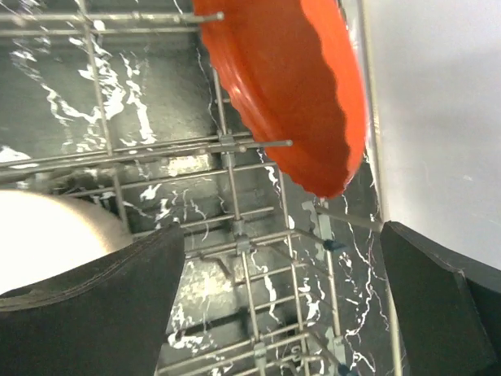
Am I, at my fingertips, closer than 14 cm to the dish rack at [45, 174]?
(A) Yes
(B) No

(B) No

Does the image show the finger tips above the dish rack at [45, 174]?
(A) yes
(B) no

(B) no

